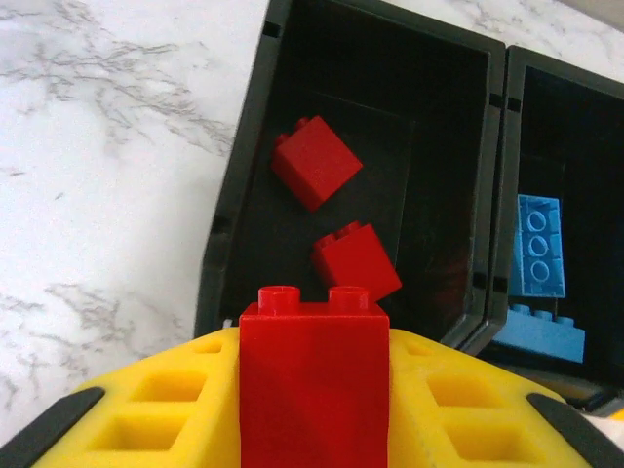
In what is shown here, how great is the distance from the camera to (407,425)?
65mm

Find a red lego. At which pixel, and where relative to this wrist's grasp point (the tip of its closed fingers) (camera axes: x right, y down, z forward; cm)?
(314, 370), offset (0.0, -0.1, -1.7)

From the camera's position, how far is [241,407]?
0.255ft

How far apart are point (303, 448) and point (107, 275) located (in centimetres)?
17.1

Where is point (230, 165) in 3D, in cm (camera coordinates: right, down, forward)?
(-3.2, -2.7, 15.2)

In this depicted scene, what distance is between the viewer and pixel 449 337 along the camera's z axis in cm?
16.8

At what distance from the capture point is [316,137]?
0.682 feet

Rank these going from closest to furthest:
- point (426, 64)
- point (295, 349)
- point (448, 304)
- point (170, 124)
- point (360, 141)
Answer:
point (295, 349), point (448, 304), point (426, 64), point (170, 124), point (360, 141)

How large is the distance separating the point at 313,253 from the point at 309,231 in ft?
0.054

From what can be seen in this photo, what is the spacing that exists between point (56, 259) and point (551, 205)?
29.7 centimetres

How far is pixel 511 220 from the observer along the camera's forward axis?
172 mm

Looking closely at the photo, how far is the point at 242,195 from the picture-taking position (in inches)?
5.94

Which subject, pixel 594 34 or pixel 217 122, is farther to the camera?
pixel 594 34

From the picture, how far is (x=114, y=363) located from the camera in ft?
0.660

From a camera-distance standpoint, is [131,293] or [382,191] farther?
[382,191]

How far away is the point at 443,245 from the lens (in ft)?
0.622

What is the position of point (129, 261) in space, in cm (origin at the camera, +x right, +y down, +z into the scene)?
(-10.1, 1.6, 21.1)

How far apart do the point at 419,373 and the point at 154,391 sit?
50 millimetres
